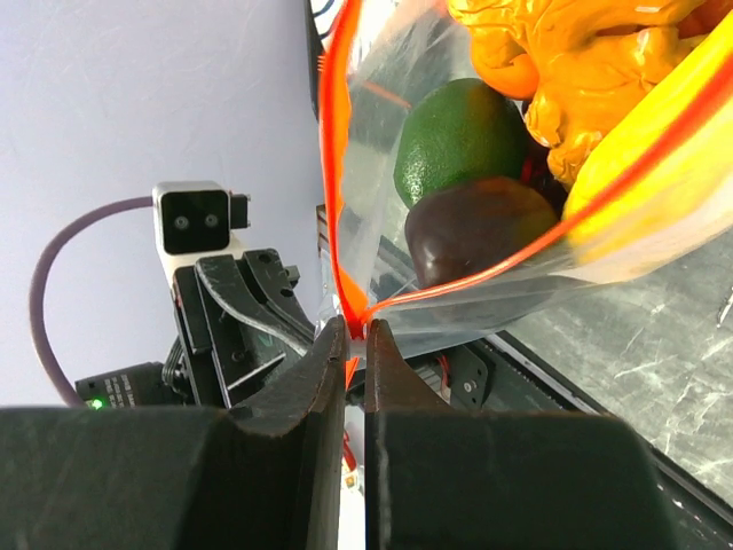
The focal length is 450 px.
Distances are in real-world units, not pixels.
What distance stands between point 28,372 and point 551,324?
679 mm

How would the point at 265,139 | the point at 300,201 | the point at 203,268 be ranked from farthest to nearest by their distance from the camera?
the point at 300,201 > the point at 265,139 > the point at 203,268

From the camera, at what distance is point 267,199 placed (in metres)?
0.663

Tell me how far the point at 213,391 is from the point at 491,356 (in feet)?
0.916

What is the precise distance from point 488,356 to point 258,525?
42.1cm

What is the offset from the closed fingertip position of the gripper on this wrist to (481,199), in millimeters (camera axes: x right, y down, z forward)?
(49, -48, 36)

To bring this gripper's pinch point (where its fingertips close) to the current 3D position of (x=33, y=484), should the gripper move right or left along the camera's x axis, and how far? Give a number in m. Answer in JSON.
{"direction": "left", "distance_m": 0.018}

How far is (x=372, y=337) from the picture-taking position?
122mm

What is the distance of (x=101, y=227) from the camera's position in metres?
0.572

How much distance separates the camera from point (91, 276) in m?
0.598

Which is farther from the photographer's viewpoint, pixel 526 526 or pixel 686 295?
pixel 686 295

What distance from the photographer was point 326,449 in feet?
0.237

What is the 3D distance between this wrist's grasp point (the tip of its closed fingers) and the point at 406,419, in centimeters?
11.6

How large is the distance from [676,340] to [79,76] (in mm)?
604

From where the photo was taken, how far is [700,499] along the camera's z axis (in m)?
0.293

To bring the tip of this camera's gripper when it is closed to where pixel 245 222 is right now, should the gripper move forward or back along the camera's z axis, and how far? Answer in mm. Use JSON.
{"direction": "forward", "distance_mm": 153}

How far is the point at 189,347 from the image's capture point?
25.2 centimetres

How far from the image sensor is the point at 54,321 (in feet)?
1.983

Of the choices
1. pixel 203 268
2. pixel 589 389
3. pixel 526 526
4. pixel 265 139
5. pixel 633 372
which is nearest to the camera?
pixel 526 526

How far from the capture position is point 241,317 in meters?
0.231

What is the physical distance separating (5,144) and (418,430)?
61.8 centimetres

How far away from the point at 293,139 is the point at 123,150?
21.6cm

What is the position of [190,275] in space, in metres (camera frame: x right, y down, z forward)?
(-0.108, 0.002, 0.262)

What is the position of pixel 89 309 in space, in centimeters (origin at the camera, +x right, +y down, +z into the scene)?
(-39.7, 5.2, 62.0)

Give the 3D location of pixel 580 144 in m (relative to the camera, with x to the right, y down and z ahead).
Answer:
(0.080, -0.050, 0.174)

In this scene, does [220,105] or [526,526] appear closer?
[526,526]

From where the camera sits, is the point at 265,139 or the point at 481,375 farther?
the point at 265,139
